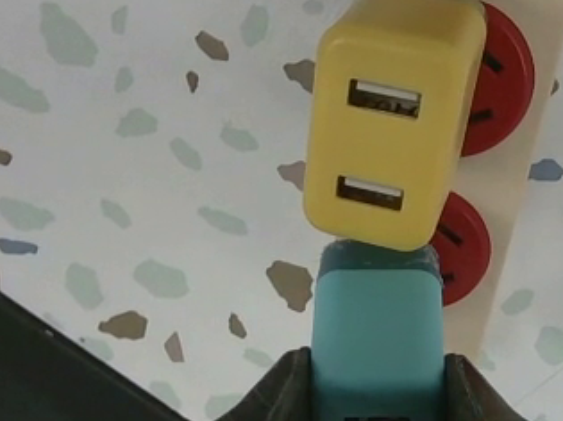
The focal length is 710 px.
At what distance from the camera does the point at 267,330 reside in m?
0.245

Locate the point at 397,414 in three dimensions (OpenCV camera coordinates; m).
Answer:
(0.021, 0.037, 0.125)

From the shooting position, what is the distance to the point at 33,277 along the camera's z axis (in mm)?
266

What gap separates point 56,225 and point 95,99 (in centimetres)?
5.1

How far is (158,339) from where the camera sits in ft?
0.858

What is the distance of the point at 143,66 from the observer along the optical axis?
0.218 m

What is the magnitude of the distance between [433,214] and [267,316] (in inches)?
4.92

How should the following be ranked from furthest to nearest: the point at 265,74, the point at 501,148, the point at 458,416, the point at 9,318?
the point at 9,318 → the point at 265,74 → the point at 501,148 → the point at 458,416

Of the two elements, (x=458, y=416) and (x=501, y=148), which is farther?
(x=501, y=148)

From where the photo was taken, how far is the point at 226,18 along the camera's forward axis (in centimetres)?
20.4

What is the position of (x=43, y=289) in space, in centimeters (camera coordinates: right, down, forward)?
(-8.5, 2.9, 26.7)

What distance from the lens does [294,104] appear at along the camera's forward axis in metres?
0.208

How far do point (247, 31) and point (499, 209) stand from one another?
0.086 m

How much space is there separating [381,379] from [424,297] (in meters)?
0.020

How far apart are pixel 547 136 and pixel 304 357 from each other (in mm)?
99

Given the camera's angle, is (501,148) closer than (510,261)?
Yes

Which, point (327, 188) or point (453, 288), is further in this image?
point (453, 288)

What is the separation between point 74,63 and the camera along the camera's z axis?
0.736 ft

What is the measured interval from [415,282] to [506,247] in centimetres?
4.9

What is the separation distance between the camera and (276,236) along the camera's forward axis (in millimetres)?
228

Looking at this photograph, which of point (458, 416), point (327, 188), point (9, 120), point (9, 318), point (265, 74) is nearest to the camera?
point (458, 416)

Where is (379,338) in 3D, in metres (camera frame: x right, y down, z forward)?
(0.018, 0.024, 0.130)

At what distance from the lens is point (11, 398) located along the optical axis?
0.964ft
